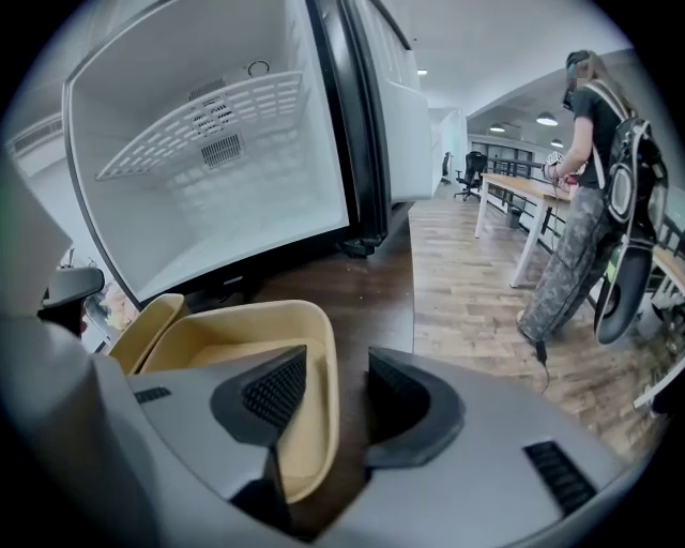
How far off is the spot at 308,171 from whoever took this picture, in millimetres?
About 333 millimetres
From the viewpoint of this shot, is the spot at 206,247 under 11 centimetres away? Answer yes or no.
No
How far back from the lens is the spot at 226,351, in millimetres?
About 130 millimetres
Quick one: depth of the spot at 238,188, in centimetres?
About 31.6 centimetres
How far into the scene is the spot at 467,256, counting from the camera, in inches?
About 54.5 inches
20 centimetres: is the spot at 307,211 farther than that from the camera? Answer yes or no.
Yes
